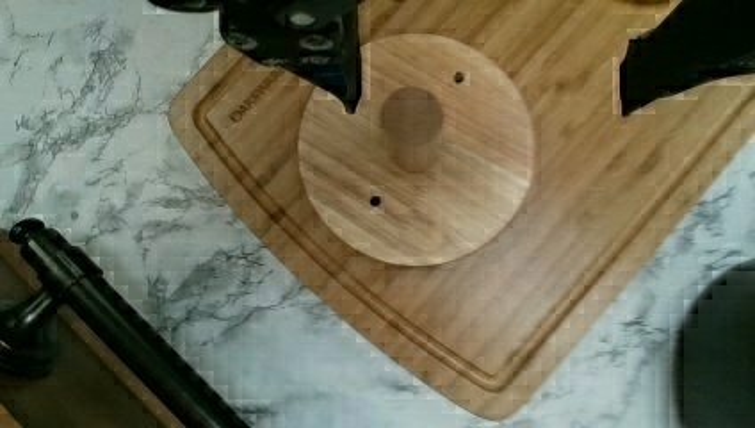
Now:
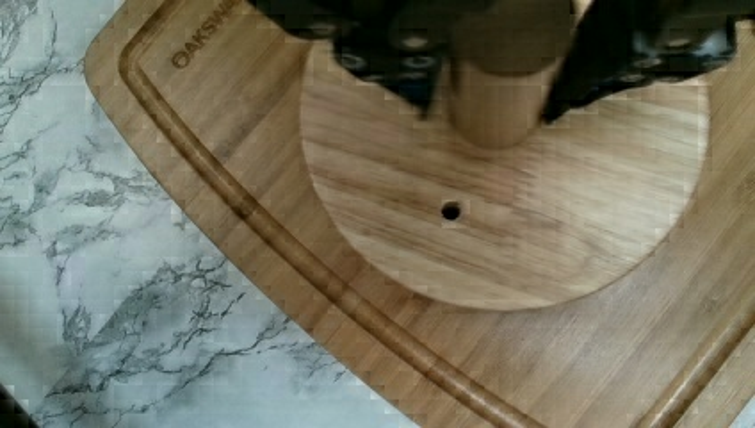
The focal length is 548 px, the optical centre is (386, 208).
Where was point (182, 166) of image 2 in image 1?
[237, 187]
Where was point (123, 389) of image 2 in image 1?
[191, 330]
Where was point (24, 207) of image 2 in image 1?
[118, 206]
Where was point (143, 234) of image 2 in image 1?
[204, 228]
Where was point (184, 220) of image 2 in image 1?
[233, 220]
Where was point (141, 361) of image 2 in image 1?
[203, 312]
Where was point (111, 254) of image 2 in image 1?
[182, 241]
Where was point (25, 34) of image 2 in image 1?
[117, 84]
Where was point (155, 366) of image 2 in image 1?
[213, 315]
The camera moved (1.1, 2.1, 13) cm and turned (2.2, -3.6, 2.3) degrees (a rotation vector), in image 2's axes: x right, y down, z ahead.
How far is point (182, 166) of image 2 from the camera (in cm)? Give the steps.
Match in image 1: (237, 187)
Lens distortion: small
Without the rotation = (237, 187) rotated by (-2.2, 3.6, -2.3) degrees = (273, 213)
Shift in x = 273 - 182 = 91 px
Pixels from centre = 273 - 386 = -113 px
Depth = (focal length * move right - pixels from centre * move ahead) / shift = (548 * 1.1 - (-113) * 13) / 91 = (602.8 - (-1469)) / 91 = 2071.8 / 91 = 22.8 cm
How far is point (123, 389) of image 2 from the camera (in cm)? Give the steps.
Match in image 1: (191, 330)
Lens distortion: small
Without the rotation = (191, 330) rotated by (-2.2, 3.6, -2.3) degrees = (233, 357)
Shift in x = 233 - 123 = 110 px
Pixels from centre = 233 - 386 = -153 px
Depth = (focal length * move right - pixels from centre * move ahead) / shift = (548 * 1.1 - (-153) * 13) / 110 = (602.8 - (-1989)) / 110 = 2591.8 / 110 = 23.6 cm
